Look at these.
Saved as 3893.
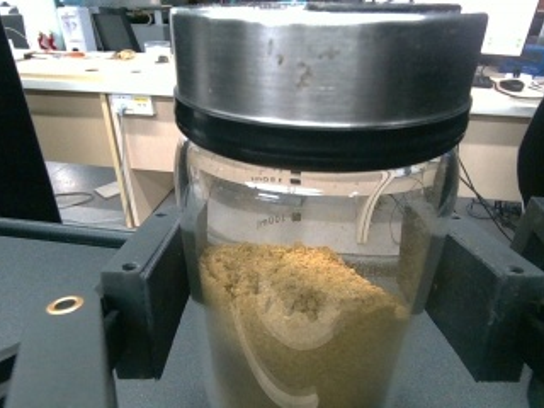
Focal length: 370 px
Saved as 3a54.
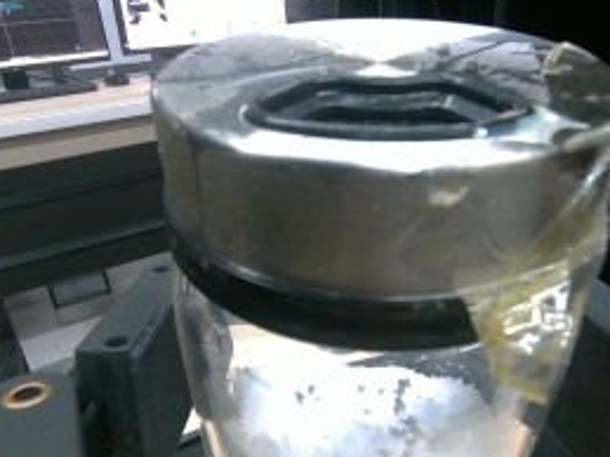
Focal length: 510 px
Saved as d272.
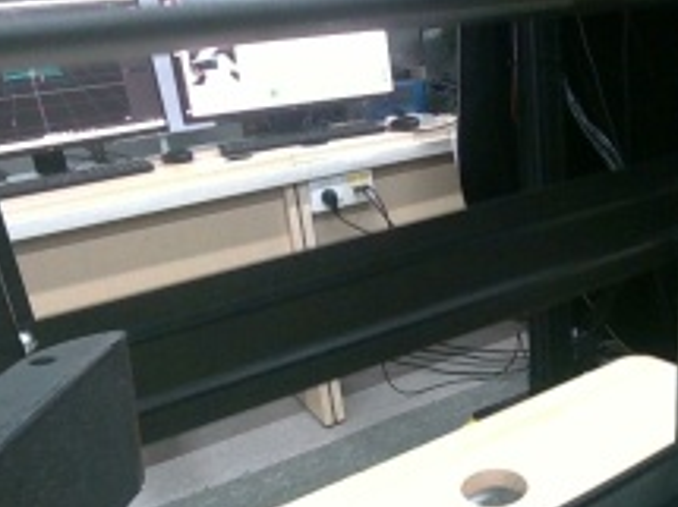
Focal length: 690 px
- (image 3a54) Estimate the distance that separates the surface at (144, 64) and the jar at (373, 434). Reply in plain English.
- Straight-line distance, the surface at (144, 64) to the jar at (373, 434): 2.12 m.
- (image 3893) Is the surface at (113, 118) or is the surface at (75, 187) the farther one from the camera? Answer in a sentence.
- As for the surface at (113, 118) and the surface at (75, 187), the farther away is the surface at (75, 187).
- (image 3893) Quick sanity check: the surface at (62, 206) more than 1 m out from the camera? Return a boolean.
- true
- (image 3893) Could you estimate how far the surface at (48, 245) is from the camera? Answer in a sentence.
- From where the picture was taken, the surface at (48, 245) is about 0.20 m away.
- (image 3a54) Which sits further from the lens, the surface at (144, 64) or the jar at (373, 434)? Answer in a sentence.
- Between the jar at (373, 434) and the surface at (144, 64), the one lying at greater depth is the surface at (144, 64).
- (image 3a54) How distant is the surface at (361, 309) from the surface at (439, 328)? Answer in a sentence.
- Between the surface at (439, 328) and the surface at (361, 309), the distance is 0.01 m.
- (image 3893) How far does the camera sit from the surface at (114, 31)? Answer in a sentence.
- The photo places the surface at (114, 31) at a depth of 2.72 m.
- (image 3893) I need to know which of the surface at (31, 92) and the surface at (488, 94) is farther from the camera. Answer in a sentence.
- Between the surface at (31, 92) and the surface at (488, 94), the greater distance from the camera belongs to the surface at (31, 92).
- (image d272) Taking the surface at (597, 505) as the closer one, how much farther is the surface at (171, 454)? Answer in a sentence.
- The surface at (171, 454) sits deeper in the scene than the surface at (597, 505), by 1.51 m.
